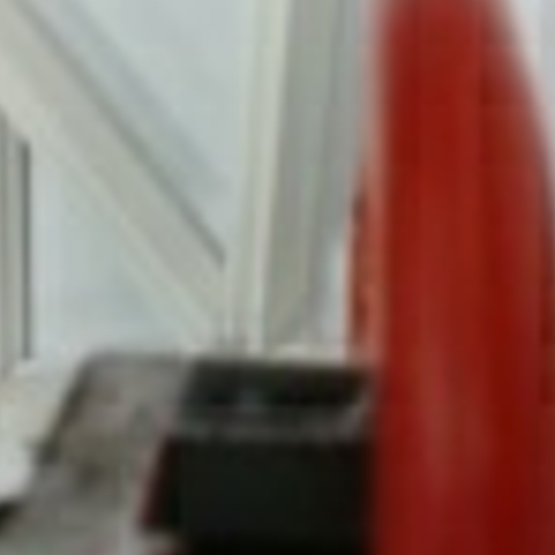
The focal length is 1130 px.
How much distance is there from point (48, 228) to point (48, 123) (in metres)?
0.042

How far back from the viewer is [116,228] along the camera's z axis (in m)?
0.176

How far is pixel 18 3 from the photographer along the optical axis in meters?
0.194

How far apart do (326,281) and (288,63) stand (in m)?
0.035

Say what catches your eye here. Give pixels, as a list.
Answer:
- disc (461,311)

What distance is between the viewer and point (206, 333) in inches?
6.63

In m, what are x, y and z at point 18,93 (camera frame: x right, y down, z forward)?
(-0.041, -0.029, 0.185)

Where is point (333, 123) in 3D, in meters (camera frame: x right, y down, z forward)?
(0.008, -0.021, 0.156)

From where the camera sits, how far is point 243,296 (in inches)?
6.34

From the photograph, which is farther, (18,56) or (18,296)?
(18,296)

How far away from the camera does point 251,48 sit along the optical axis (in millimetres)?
147

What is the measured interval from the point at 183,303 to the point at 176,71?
38 mm

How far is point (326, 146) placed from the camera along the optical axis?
6.18 inches

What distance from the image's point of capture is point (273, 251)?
0.156m

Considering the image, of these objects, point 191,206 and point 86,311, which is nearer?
point 191,206

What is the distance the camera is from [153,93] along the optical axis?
185mm

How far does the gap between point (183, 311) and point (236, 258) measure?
0.015 meters
